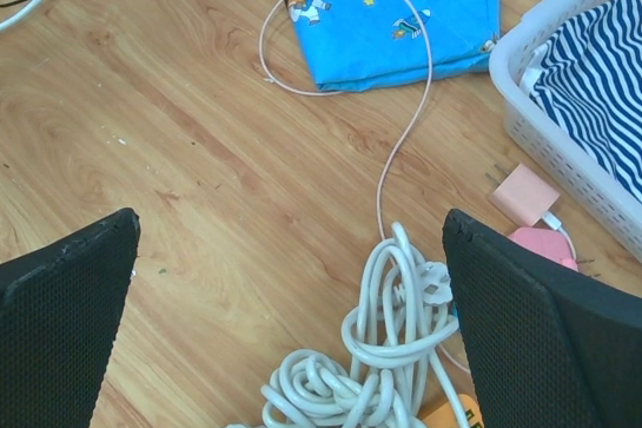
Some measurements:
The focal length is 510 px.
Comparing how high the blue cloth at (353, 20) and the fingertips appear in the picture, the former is higher.
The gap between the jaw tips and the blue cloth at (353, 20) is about 38.7 centimeters.
